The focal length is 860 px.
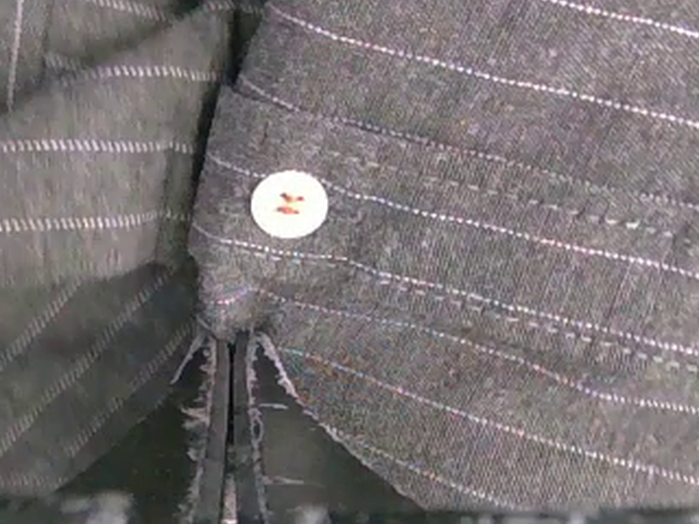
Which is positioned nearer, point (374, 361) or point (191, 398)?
point (191, 398)

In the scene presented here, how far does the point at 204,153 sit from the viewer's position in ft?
0.46

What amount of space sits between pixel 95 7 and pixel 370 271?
0.197 ft

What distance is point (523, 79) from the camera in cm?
12.3

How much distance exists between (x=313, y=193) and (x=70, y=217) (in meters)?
0.04

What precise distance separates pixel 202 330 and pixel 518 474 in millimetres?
56

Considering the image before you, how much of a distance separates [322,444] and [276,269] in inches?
1.67

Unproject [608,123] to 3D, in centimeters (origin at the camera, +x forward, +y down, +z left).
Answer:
(12.5, -2.0, -3.7)

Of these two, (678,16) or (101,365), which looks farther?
(101,365)

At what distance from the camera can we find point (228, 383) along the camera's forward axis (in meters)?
0.12

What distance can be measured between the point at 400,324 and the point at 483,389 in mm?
17

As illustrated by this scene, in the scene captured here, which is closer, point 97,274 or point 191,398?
point 191,398

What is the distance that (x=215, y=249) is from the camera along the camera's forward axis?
129 mm

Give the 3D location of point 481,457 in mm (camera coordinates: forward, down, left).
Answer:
(136, 31, -21)

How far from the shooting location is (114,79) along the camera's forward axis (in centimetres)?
12.8

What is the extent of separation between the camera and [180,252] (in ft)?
0.47

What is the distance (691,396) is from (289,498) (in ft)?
0.26

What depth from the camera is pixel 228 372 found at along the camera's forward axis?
4.74 inches

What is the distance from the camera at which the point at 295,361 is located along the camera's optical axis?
13.6cm

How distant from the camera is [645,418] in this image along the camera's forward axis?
0.441ft

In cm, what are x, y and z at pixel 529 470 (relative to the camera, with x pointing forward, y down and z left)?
(13.6, 3.3, -2.8)
